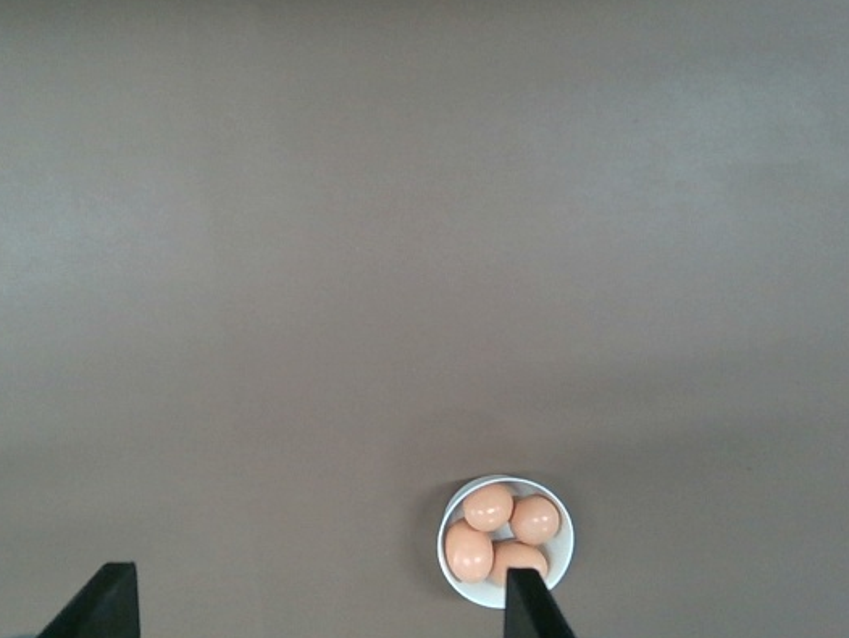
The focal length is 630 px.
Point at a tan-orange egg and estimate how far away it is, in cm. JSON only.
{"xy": [514, 553], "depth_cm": 53.8}
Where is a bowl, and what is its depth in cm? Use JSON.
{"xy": [485, 593], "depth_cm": 54.5}
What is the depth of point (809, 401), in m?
0.577
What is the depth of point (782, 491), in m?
0.586
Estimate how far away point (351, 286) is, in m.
0.552
